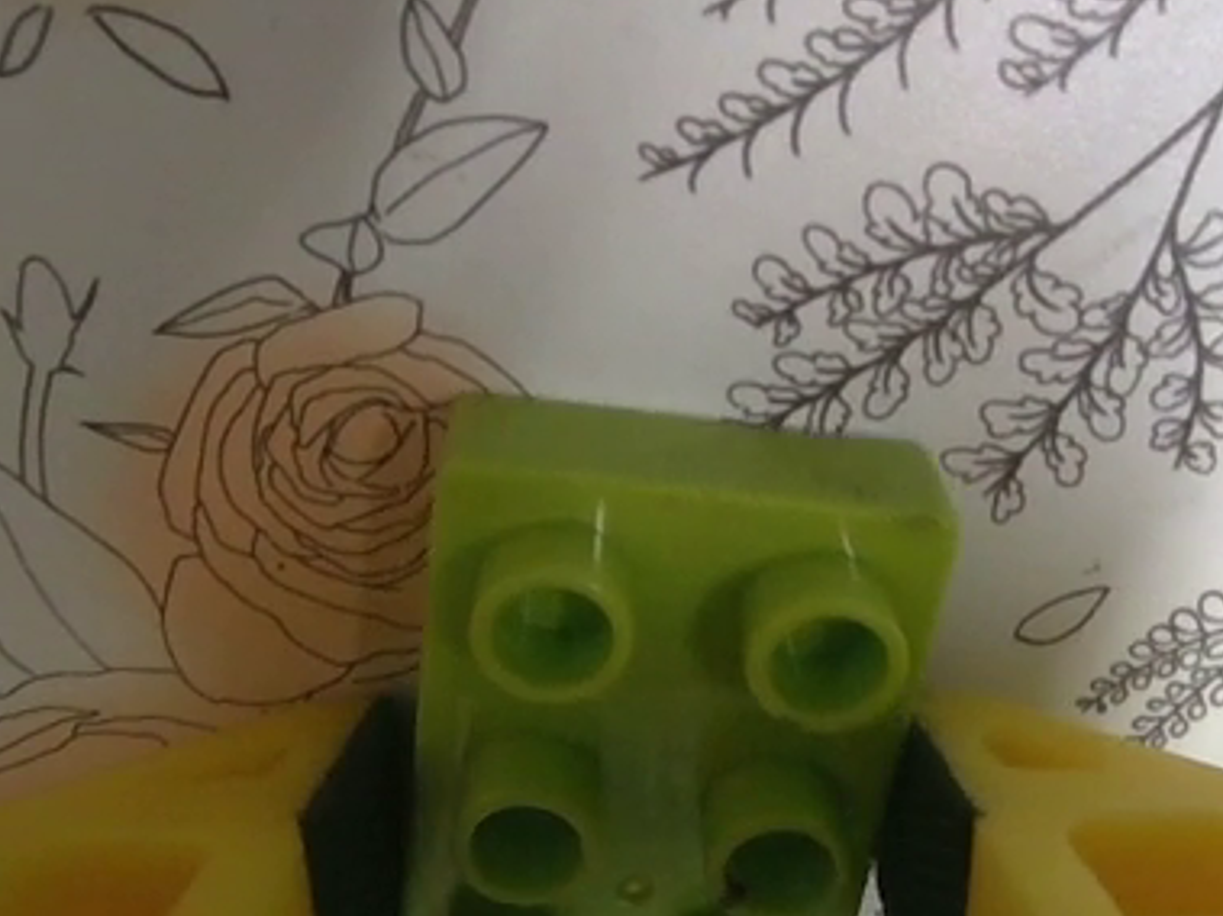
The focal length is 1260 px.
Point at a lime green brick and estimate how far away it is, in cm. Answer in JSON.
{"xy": [679, 620], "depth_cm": 7.8}
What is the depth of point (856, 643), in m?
0.077
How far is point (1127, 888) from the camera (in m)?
0.071
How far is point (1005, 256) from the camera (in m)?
0.077
